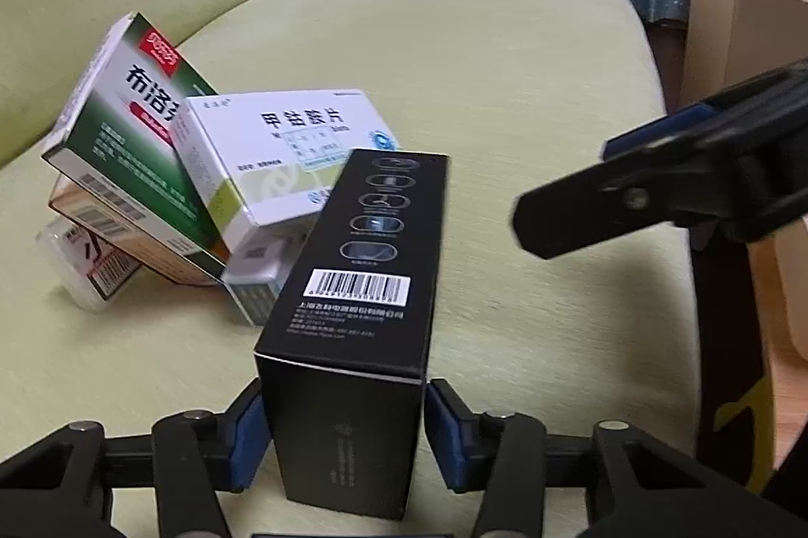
Input: How far does the camera sit from the black box @ <341, 355>?
Output: ~12.0 cm.
Input: the black box @ <341, 355>, width
Output: ~4.0 cm.
Input: Where along the depth axis is the cardboard box @ <264, 160>, counting from the camera?
Output: ~22.2 cm.
